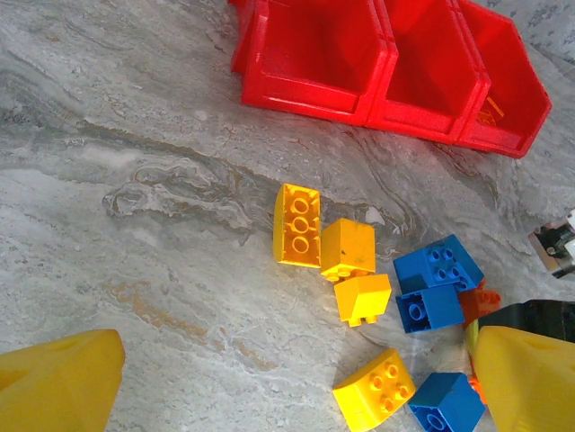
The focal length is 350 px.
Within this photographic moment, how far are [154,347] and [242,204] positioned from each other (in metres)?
0.119

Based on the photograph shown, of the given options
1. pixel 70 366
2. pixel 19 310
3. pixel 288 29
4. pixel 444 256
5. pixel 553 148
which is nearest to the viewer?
pixel 70 366

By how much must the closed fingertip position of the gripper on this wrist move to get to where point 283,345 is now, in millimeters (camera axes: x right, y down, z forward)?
(-7, 57, 158)

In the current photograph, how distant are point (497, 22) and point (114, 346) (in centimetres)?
55.0

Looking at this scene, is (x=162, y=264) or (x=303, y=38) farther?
(x=303, y=38)

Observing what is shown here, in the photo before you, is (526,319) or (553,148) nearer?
(526,319)

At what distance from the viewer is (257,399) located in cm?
23.0

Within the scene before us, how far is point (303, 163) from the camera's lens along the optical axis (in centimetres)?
32.1

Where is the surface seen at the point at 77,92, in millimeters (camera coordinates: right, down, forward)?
(-158, -92, 258)

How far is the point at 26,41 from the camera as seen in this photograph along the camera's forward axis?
255 millimetres

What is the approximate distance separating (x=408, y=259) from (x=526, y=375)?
0.242 metres

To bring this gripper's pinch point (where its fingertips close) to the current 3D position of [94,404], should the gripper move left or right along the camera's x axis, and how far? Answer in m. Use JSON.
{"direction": "left", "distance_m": 0.048}

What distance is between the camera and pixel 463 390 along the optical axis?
263 mm

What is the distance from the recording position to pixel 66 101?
0.826ft

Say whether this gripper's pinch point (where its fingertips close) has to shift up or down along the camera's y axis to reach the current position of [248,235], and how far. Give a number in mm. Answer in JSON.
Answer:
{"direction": "up", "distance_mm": 21}

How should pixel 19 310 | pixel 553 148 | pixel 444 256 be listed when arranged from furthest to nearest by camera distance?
1. pixel 553 148
2. pixel 444 256
3. pixel 19 310

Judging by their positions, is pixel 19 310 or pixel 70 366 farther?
pixel 19 310

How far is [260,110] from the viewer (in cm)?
32.3

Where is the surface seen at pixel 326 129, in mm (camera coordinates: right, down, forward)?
(35, -87, 350)

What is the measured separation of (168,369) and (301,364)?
0.091m

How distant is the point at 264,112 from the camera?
0.326m

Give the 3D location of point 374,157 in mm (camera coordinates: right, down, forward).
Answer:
(85, -61, 364)

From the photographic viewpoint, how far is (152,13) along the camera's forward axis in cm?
31.4

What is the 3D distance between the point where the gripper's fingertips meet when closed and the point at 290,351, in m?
0.170

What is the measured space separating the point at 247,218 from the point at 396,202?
160 mm

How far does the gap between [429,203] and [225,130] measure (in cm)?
22.3

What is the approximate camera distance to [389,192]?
13.93 inches
